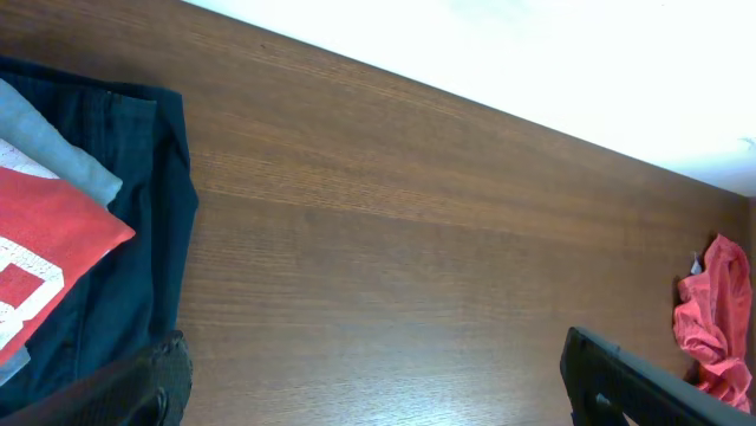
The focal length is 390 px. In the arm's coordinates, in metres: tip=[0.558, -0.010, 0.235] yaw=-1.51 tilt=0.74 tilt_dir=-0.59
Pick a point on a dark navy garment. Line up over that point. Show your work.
Dark navy garment: pixel (119, 118)
Spot straight below the gripper: (230, 283)
Gap right in the image ≈ -0.078 m
Gap up in the image ≈ 0.105 m
Image right, in the arm's axes = (cos(yaw), sin(yaw)) = (cos(-1.51), sin(-1.51)) = (0.061, -0.998)
Image up, in the arm's axes = (-sin(yaw), cos(yaw)) = (0.998, 0.061)
Move = gap right * image right + gap up * image up = -0.078 * (0.061, -0.998) + 0.105 * (0.998, 0.061) = (0.100, 0.084) m
Target = tip + move = (0.558, -0.010) + (0.100, 0.084) = (0.658, 0.074) m
Distance to move = sqrt(0.100^2 + 0.084^2) = 0.131 m
Already lined up (within 0.02 m)? 0.131 >= 0.02, so no
